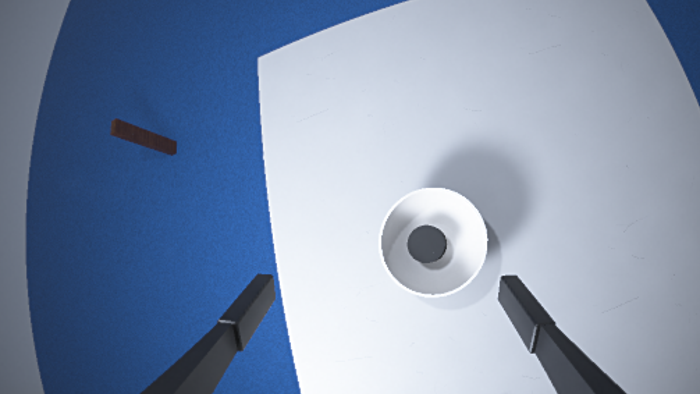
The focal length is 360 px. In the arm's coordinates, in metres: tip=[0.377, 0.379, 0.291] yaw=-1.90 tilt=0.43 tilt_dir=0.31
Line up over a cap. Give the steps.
Cap: pixel (426, 244)
Spot straight below the gripper: (451, 262)
Gap right in the picture: about -0.027 m
Gap up in the picture: about 0.024 m
Picture right, in the arm's axes = (cos(yaw), sin(yaw)) = (cos(-1.90), sin(-1.90)) = (-0.323, -0.946)
Picture up, in the arm's axes = (-sin(yaw), cos(yaw)) = (0.946, -0.323)
Move = gap right * picture right + gap up * picture up = -0.027 * (-0.323, -0.946) + 0.024 * (0.946, -0.323) = (0.031, 0.018) m
New position = tip + move = (0.377, 0.379) + (0.031, 0.018) = (0.408, 0.397) m
Length of the move = sqrt(0.031^2 + 0.018^2) = 0.036 m
Lined up already (within 0.02 m)? 0.036 >= 0.02, so no
